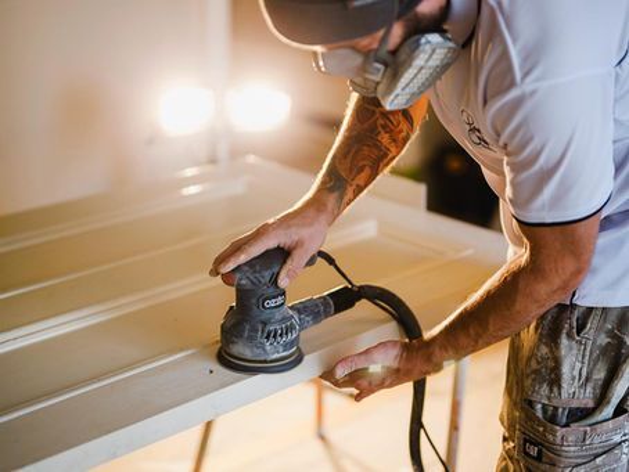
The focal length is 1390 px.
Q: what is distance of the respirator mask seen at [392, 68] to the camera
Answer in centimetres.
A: From the viewpoint of this photo, the respirator mask seen at [392, 68] is 202.6 centimetres away.
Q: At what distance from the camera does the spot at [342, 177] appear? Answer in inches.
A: From the viewpoint of this photo, the spot at [342, 177] is 99.8 inches away.
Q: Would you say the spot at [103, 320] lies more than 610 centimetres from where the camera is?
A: no
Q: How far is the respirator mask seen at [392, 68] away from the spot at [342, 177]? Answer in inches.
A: The distance of the respirator mask seen at [392, 68] from the spot at [342, 177] is about 20.9 inches.
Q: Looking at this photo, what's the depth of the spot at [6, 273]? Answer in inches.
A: Measured from the camera, the spot at [6, 273] is 108.3 inches away.
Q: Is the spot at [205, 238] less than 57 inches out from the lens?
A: no
